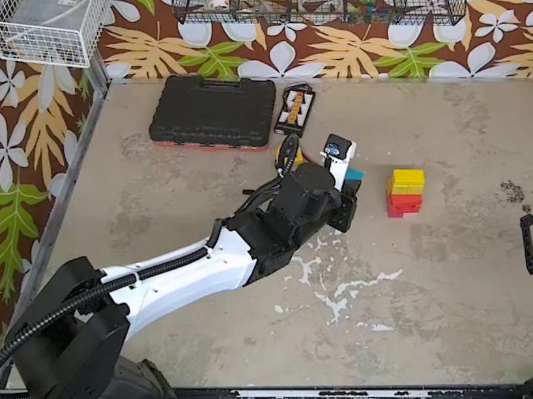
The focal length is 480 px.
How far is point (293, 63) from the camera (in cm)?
122.9
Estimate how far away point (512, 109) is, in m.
1.18
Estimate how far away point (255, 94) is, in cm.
114.3
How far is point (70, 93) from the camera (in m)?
1.13
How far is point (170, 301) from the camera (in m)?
0.49
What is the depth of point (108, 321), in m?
0.43
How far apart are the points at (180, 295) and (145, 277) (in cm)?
4.2
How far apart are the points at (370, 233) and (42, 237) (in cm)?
68.7
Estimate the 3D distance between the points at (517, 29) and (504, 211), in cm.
44.7
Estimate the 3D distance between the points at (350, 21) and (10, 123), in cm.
67.3
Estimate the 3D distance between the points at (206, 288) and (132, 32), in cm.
79.6
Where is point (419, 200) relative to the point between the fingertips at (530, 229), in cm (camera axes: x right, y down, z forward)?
-8.7, 0.1, 28.6
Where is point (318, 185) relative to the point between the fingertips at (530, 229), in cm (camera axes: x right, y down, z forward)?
-29.8, -6.7, -4.6
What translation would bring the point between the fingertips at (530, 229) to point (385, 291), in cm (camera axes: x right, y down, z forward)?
-16.6, 16.4, 22.4
